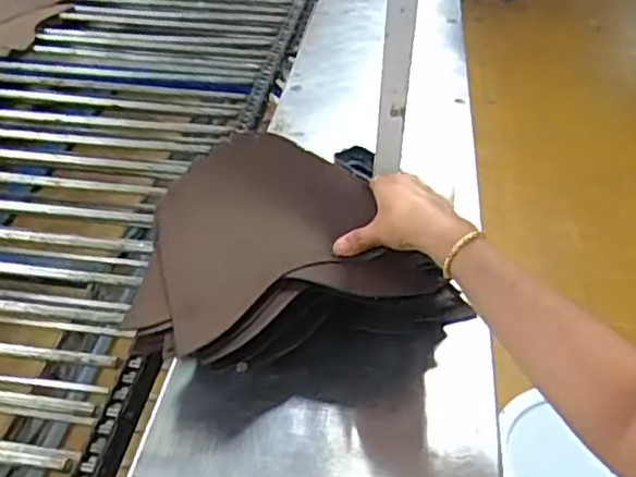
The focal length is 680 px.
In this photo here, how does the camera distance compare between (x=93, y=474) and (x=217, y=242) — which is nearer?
(x=93, y=474)

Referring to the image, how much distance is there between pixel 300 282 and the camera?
23.86 inches

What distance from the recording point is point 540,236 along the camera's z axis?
204.8 cm

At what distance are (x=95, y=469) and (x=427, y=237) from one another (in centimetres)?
33.8

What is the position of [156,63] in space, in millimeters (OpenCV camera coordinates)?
(-288, -311, 1214)

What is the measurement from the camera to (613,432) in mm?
472

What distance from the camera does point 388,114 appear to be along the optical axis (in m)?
0.71

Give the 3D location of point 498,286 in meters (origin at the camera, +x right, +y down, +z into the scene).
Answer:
(0.136, 0.036, 0.512)

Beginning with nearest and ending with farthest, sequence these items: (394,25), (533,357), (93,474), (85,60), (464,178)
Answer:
(533,357), (93,474), (394,25), (85,60), (464,178)

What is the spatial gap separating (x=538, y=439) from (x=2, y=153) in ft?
2.86

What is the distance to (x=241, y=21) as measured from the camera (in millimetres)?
1267

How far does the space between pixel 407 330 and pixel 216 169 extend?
24.4 cm

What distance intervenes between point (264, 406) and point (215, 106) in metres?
0.59

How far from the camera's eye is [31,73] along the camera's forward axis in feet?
3.77

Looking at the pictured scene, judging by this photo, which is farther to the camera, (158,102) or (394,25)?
(158,102)

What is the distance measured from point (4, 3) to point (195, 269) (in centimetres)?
100.1

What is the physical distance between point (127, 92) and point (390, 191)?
2.146 ft

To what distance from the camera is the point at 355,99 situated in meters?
1.09

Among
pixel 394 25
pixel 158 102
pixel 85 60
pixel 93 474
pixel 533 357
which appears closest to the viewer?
pixel 533 357

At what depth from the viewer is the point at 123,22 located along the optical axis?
134.1cm

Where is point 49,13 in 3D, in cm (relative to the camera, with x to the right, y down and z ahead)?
(-53.8, -45.1, 136.7)

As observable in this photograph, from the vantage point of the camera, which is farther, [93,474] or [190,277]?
[190,277]

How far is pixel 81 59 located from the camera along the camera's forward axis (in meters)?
1.23
